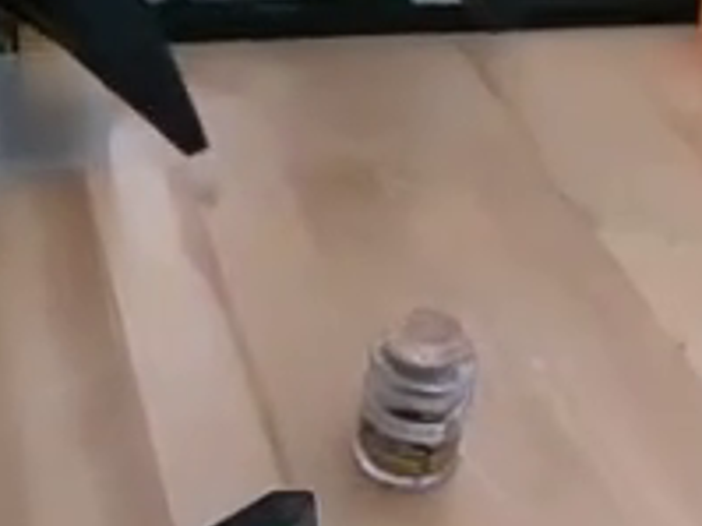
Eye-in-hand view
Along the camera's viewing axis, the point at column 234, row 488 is 419 millimeters out.
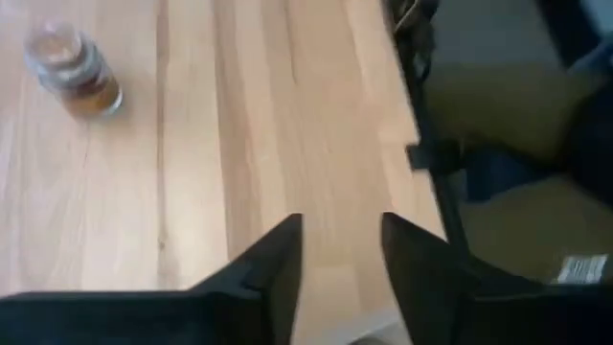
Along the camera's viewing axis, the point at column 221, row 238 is 227 millimeters out.
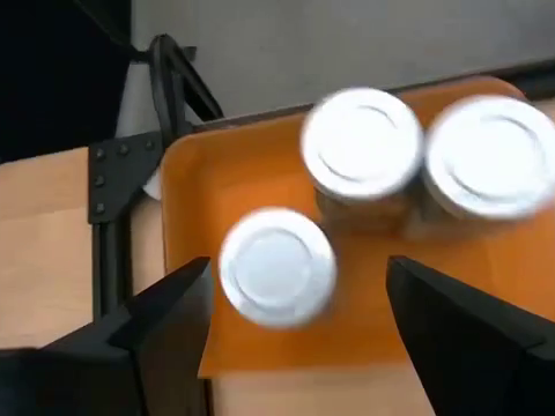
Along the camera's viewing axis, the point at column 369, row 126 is 145 millimeters out.
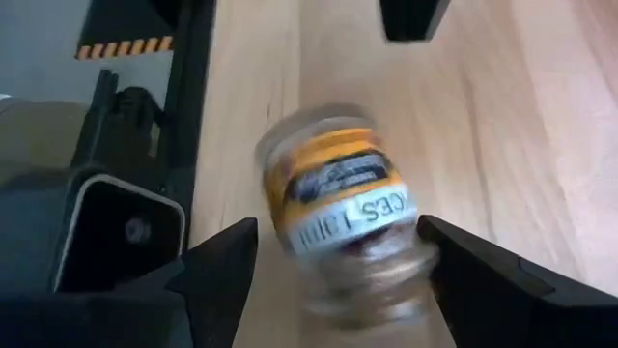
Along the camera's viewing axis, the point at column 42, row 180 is 75 millimeters out.
